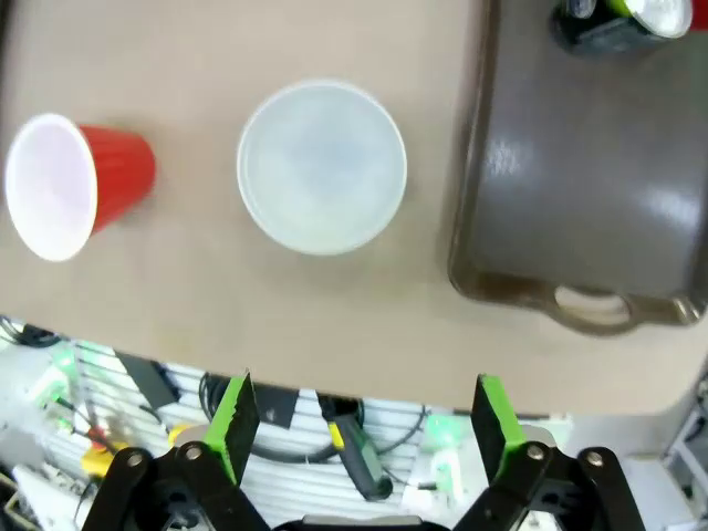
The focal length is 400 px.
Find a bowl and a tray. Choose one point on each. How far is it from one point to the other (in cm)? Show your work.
Bowl: pixel (322, 166), depth ≈ 29.7 cm
Tray: pixel (575, 189), depth ≈ 28.9 cm
Gap across the image ≈ 20.5 cm
Depth gap = 29.7 − 28.9 = 0.8 cm
Total distance = √(gap across the image² + depth gap²) = √(20.5² + 0.8²) = 20.5 cm
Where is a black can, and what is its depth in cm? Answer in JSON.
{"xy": [620, 19], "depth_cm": 16.2}
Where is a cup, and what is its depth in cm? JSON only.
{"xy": [72, 183], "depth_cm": 21.1}
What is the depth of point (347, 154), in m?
0.291
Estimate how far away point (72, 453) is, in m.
0.652
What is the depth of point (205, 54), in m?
0.275
